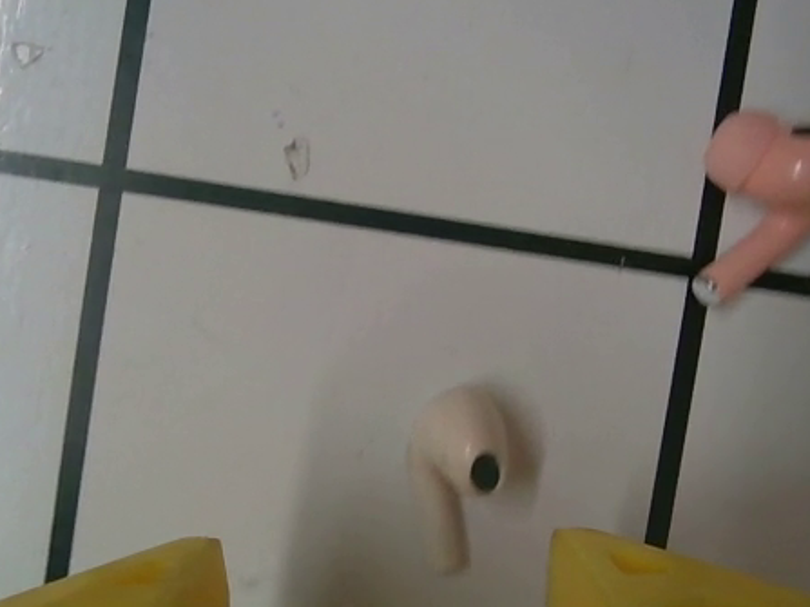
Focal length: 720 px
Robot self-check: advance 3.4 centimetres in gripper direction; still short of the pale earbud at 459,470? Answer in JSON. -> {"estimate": false}
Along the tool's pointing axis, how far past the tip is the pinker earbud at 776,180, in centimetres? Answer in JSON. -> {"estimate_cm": 4.0}
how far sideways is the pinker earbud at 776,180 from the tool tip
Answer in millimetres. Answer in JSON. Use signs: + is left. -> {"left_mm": -62}
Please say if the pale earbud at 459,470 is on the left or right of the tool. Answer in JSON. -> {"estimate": "right"}
